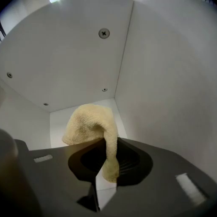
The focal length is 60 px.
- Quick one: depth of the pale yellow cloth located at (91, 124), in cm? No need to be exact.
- It's roughly 9 cm from the lens.
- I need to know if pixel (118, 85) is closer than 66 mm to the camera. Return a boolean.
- false
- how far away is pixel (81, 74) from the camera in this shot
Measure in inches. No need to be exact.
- It's about 4 in away.
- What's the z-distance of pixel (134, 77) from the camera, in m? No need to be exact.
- 0.08 m from the camera.
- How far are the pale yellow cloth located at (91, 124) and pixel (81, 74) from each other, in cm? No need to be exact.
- I get 9 cm.
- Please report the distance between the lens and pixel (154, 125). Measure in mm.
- Roughly 66 mm from the viewpoint.
